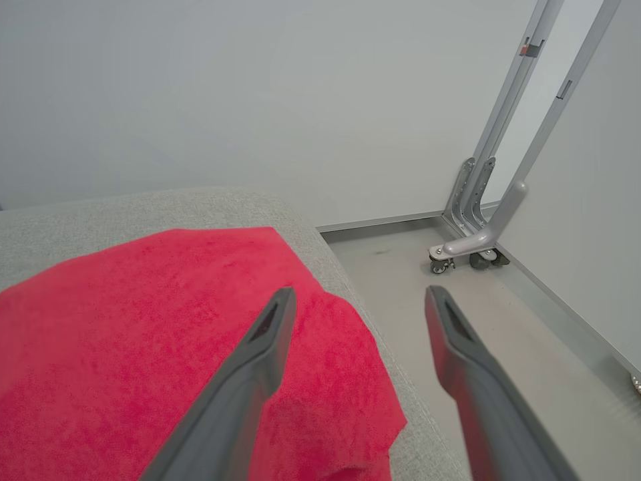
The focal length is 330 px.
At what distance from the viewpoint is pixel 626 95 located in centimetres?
38.6

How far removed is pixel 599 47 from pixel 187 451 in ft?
1.951

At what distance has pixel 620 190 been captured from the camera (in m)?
0.401

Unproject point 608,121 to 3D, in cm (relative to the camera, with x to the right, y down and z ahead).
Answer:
(38.3, -16.0, 40.6)

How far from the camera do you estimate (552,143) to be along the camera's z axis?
1.586ft

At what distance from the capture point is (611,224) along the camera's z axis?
41.8cm

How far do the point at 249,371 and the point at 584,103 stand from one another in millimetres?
566

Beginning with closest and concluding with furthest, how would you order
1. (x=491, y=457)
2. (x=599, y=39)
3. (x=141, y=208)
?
(x=491, y=457), (x=141, y=208), (x=599, y=39)

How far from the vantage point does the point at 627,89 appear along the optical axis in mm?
383

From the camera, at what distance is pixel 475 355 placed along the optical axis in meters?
0.073

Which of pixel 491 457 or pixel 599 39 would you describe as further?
pixel 599 39

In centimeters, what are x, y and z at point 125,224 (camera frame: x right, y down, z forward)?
(-17.7, -1.3, 31.8)

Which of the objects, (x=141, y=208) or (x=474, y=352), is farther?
(x=141, y=208)

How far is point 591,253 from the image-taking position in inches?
17.94

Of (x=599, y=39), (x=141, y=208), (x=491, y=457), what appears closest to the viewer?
(x=491, y=457)

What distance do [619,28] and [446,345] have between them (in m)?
0.539

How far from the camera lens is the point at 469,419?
6.6 cm

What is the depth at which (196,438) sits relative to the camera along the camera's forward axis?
6.0cm

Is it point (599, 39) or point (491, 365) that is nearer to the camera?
point (491, 365)

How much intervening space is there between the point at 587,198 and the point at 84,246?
1.991ft

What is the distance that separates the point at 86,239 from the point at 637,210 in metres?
0.617

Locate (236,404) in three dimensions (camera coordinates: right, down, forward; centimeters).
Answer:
(-1.8, 3.5, 6.9)

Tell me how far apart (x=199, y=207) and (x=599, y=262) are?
0.551 meters
